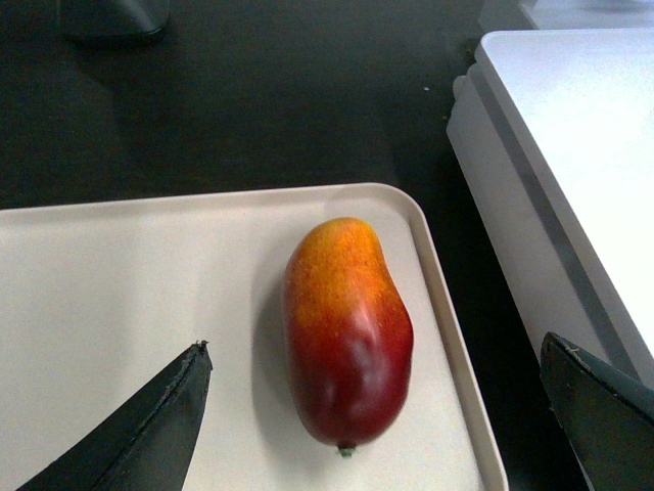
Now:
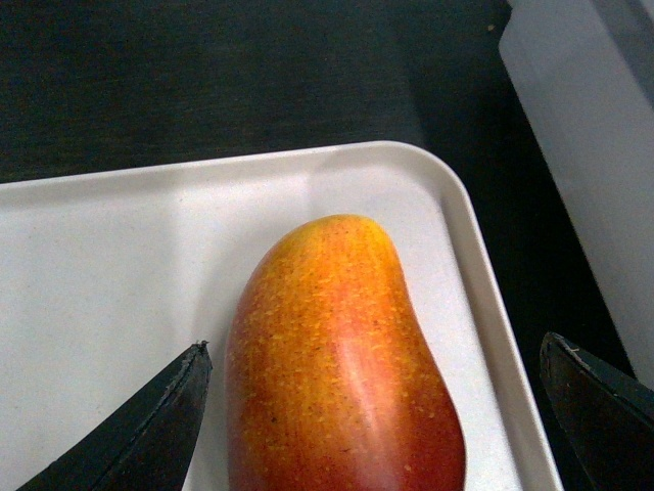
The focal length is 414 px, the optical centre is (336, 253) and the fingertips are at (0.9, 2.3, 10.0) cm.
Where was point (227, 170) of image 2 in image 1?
[274, 196]
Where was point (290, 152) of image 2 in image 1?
[314, 188]
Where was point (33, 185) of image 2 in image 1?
[148, 201]
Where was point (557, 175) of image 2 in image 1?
[477, 204]
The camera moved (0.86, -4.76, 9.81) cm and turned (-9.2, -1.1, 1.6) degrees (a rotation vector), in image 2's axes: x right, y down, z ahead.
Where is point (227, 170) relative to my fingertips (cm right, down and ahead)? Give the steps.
Same point in image 1: (274, 196)
Lens distortion: small
Corrected for the turn = (274, 196) rotated by (9.2, 1.1, -1.6) degrees = (277, 128)
Disparity in x = 277 − 227 = 50 px
Pixels from centre = 277 − 336 = -59 px
Depth = (focal length × move right − pixels from centre × move ahead) ÷ disparity = (414 × 0.86 − (-59) × 9.81) ÷ 50 = (356.04 − (-578.79)) ÷ 50 = 934.83 ÷ 50 = 18.7 cm
Right of the camera = (x − centre x) × depth ÷ focal length = (227 − 336) × 18.7 ÷ 414 = -4.9 cm
Down from the camera = (y − centre y) × depth ÷ focal length = (170 − 253) × 18.7 ÷ 414 = -3.7 cm
Offset = (right, down, depth) − fingertips = (-4.9, -3.7, 18.7) − (0.9, 2.3, 10.0) = (-5.8, -6.0, 8.7) cm
Is that point where the fingertips would close? no
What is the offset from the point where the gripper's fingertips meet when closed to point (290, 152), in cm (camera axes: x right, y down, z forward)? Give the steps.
Same point in image 1: (314, 188)
Lens distortion: small
Corrected for the turn = (314, 188) rotated by (9.2, 1.1, -1.6) degrees = (318, 118)
Disparity in y = 118 − 152 = -34 px
Pixels from centre = 118 − 253 = -135 px
Depth = (focal length × move down − pixels from centre × move ahead) ÷ disparity = (414 × (-4.76) − (-135) × 9.81) ÷ (-34) = (-1970.64 − (-1324.35)) ÷ (-34) = -646.29 ÷ (-34) = 19.0 cm
Right of the camera = (x − centre x) × depth ÷ focal length = (290 − 336) × 19.0 ÷ 414 = -2.1 cm
Down from the camera = (y − centre y) × depth ÷ focal length = (152 − 253) × 19.0 ÷ 414 = -4.6 cm
Offset = (right, down, depth) − fingertips = (-2.1, -4.6, 19.0) − (0.9, 2.3, 10.0) = (-3.0, -6.9, 9.0) cm
Is that point where the fingertips would close? no
